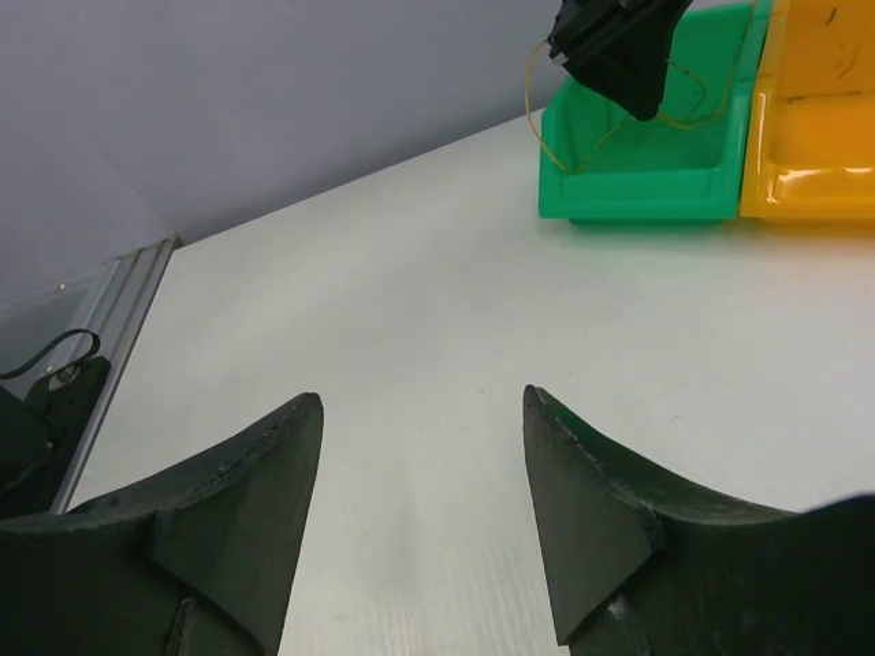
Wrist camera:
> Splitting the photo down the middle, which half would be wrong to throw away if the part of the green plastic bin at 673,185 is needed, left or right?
right
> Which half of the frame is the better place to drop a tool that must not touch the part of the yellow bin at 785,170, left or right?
left
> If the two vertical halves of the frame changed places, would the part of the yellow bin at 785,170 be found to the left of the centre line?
yes
